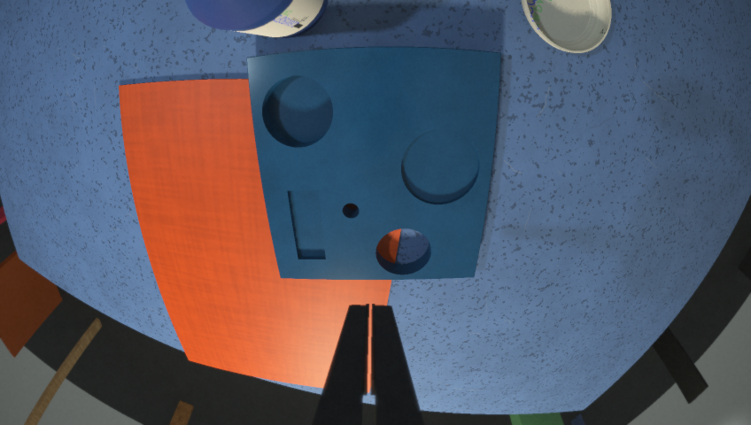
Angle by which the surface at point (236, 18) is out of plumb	33°
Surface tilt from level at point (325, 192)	0°
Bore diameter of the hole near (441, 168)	5.2 centimeters
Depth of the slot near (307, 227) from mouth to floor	0.4 centimeters
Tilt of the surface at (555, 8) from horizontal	0°
